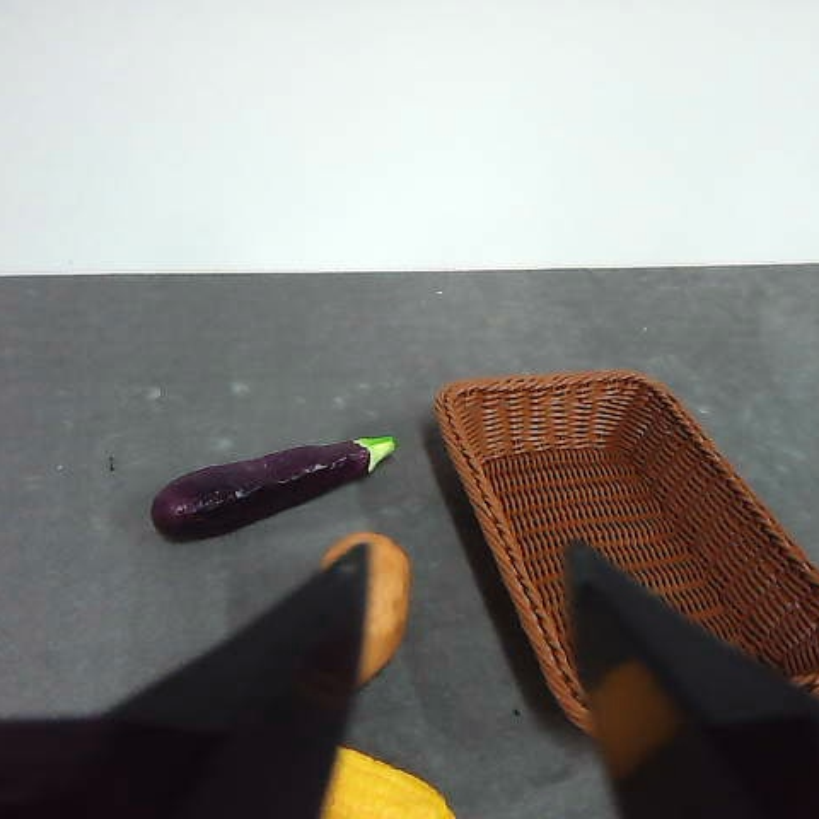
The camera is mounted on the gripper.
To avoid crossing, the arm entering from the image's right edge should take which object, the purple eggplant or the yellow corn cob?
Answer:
The yellow corn cob
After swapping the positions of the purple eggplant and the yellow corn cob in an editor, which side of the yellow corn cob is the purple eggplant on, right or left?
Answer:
Right
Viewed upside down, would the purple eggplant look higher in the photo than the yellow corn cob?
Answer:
No
